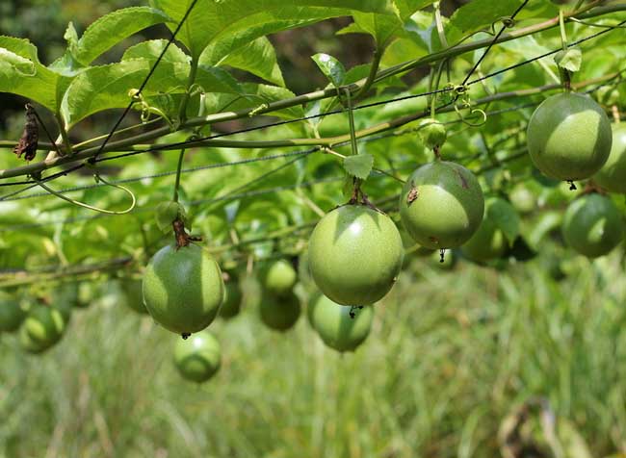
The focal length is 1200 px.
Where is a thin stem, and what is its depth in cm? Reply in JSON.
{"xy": [90, 206], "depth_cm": 90.8}
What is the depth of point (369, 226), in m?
0.763
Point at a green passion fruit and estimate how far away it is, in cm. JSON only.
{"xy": [355, 255], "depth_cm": 75.6}
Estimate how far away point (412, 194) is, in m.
0.788
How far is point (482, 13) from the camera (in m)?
0.837
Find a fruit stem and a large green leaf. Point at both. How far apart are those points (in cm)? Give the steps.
Fruit stem: pixel (178, 174), depth ~ 83.1 cm
Large green leaf: pixel (132, 77), depth ~ 80.5 cm
Gap in the image plane ~ 7.0 cm
Depth gap = 83.1 - 80.5 = 2.6 cm
Total distance = sqrt(gap in the image plane**2 + depth gap**2) = sqrt(7.0**2 + 2.6**2) = 7.5 cm
